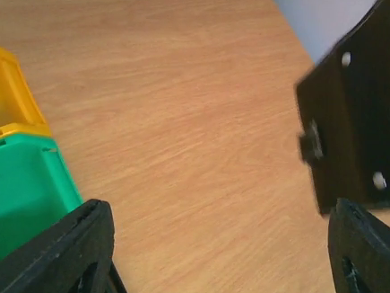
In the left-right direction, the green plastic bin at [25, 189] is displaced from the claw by 22.0 cm to the left.
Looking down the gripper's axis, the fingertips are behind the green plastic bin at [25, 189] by 22.9 cm.
